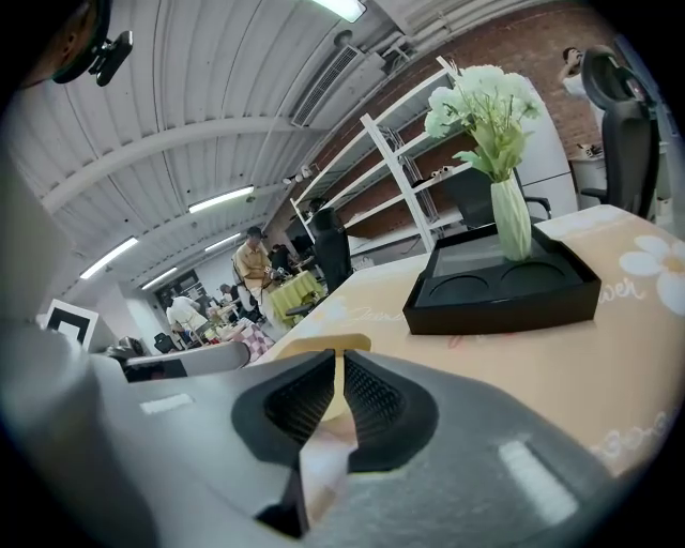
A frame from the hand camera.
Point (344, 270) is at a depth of 3.9 ft.
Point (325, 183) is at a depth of 8.7 ft.
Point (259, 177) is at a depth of 10.0 ft.
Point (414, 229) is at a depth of 5.8 ft.
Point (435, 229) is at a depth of 6.4 ft.
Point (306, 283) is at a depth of 6.3 ft.
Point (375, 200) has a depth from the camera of 8.2 ft.
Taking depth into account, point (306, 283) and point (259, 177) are 9.3 ft apart.
